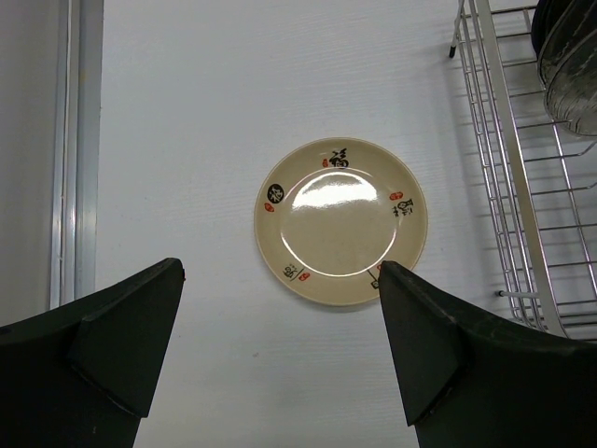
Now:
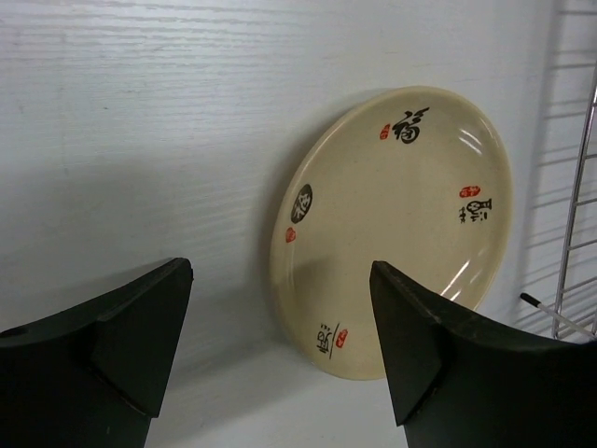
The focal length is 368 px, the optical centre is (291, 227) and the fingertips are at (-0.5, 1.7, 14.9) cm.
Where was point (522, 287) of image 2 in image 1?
[495, 284]
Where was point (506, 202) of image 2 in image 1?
[420, 200]
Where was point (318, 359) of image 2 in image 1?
[282, 278]
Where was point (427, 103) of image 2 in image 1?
[344, 145]
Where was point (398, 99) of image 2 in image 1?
[324, 143]
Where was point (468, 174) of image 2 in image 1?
[391, 185]
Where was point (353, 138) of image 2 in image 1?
[303, 164]
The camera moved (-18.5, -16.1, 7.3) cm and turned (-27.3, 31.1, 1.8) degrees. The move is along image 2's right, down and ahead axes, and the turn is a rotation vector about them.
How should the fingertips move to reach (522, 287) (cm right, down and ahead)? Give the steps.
Match in image 1: (495, 284)
Lens distortion: small
Corrected for the turn = (495, 284) rotated by (27.3, -31.1, -1.8) degrees = (277, 101)
Disparity in x = 277 - 522 = -245 px
Pixels from centre = 277 - 291 = -14 px
Depth = (focal length * move right - pixels from centre * move ahead) / disparity = (368 * (-18.5) - (-14) * 7.3) / (-245) = (-6808 - (-102.2)) / (-245) = -6705.8 / (-245) = 27.4 cm
Right of the camera ≈ 17.5 cm
Down from the camera ≈ 4.5 cm
From the fingertips = (right, down, depth) - fingertips = (17.5, 4.5, 27.4) - (-0.5, 1.7, 14.9) = (18.0, 2.8, 12.5) cm
Would closing now pinch that exact spot? no
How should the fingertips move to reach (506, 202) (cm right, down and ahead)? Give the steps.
Match in image 1: (420, 200)
Lens distortion: small
Corrected for the turn = (420, 200) rotated by (27.3, -31.1, -1.8) degrees = (210, 1)
Disparity in x = 210 - 506 = -296 px
Pixels from centre = 210 - 291 = -81 px
Depth = (focal length * move right - pixels from centre * move ahead) / disparity = (368 * (-18.5) - (-81) * 7.3) / (-296) = (-6808 - (-591.3)) / (-296) = -6216.7 / (-296) = 21.0 cm
Right of the camera ≈ 12.4 cm
Down from the camera ≈ -1.5 cm
From the fingertips = (right, down, depth) - fingertips = (12.4, -1.5, 21.0) - (-0.5, 1.7, 14.9) = (12.9, -3.2, 6.1) cm
Would closing now pinch that exact spot? no
